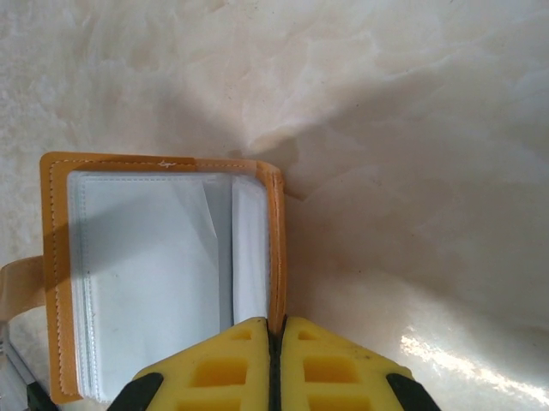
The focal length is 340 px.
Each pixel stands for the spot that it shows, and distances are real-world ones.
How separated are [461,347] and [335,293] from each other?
0.043 metres

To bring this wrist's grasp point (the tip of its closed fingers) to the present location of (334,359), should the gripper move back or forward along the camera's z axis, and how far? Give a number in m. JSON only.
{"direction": "back", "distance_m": 0.023}

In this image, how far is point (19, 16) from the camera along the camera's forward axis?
0.316m

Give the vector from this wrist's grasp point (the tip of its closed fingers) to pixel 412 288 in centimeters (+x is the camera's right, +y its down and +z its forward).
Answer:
(4.4, -0.9, 1.5)

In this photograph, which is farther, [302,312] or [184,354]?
[302,312]

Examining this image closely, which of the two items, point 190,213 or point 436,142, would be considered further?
point 190,213

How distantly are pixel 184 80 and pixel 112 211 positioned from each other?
80 mm

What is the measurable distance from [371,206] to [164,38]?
0.471ft

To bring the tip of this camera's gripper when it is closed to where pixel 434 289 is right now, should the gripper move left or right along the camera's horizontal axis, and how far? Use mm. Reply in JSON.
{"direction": "right", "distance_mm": 49}

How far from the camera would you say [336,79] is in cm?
11.8

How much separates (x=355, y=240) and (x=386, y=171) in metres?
0.026

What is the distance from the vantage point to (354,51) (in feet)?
0.370

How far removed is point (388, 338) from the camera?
0.115m

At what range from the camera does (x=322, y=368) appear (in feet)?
0.234

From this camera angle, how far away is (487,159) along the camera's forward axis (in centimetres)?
9.2

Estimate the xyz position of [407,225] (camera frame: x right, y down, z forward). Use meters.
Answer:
(0.042, 0.005, 0.108)

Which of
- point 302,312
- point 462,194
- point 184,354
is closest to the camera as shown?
point 184,354

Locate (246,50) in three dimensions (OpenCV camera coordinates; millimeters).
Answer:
(-12, -68, 143)

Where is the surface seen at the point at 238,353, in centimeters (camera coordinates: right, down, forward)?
(-0.8, 3.1, 7.1)

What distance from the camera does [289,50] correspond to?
0.129 meters

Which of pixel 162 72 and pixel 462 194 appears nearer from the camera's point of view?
pixel 462 194

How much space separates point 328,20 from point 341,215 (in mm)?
69

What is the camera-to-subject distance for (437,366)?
0.347 ft

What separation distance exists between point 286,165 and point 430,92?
0.058 m

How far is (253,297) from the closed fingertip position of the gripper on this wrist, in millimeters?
31

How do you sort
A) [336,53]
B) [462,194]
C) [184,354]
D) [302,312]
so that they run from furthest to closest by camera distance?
[302,312] → [336,53] → [462,194] → [184,354]

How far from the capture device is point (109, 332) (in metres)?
0.135
